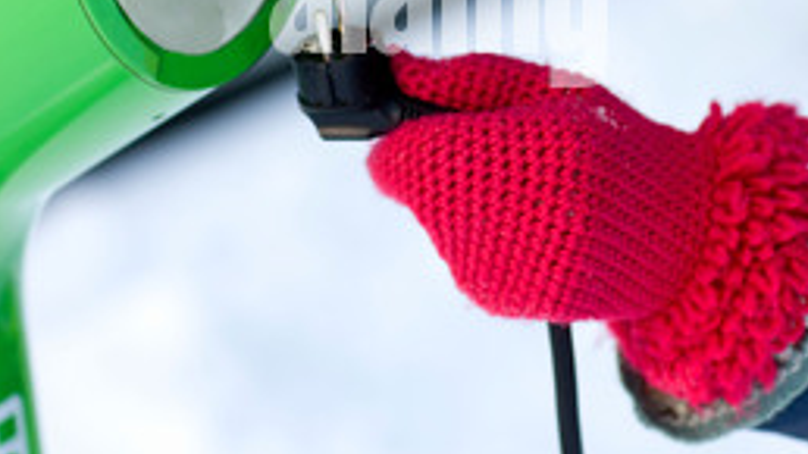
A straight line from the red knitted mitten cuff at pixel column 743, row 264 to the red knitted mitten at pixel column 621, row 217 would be 0.08 metres long.
